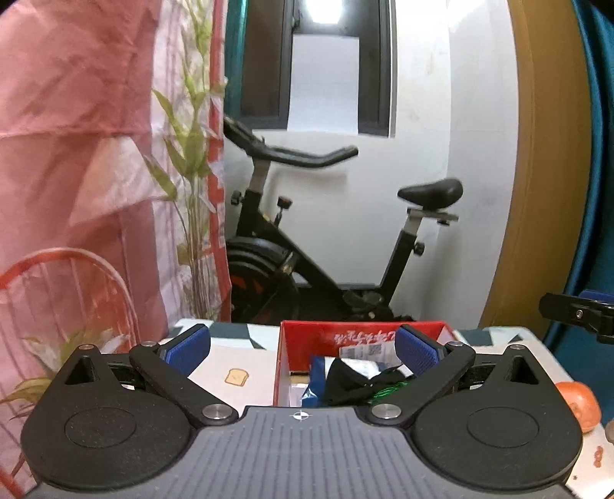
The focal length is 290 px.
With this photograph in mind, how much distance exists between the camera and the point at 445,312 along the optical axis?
3.723 ft

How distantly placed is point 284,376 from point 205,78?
0.74m

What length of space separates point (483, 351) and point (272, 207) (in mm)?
1028

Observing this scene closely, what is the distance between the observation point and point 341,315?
3.744 ft

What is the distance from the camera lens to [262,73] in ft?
4.08

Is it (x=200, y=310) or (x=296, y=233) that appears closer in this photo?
(x=200, y=310)

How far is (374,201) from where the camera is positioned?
124.5 cm

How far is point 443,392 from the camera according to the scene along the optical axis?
0.07 metres

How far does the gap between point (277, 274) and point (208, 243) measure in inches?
13.13

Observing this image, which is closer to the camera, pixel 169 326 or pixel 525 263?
pixel 169 326

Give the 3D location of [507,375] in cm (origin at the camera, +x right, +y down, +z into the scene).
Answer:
(6.4, 3.7, 6.7)

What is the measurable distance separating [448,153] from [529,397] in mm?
1345

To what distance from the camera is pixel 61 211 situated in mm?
272

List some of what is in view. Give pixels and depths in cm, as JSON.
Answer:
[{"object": "black cloth", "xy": [345, 380], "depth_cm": 38.7}, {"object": "black exercise bike", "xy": [312, 274], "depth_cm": 109.0}, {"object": "white patterned table", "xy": [238, 369], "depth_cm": 53.0}, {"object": "leafy plant", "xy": [188, 161], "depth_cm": 63.3}, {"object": "red cardboard box", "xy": [365, 337], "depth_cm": 48.5}]

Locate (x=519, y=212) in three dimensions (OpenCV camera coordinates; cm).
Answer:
(61.0, -12.7, 62.7)

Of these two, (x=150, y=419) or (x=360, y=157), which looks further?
(x=360, y=157)

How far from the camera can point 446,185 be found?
0.86 meters

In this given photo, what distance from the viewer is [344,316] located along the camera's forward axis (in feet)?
3.75
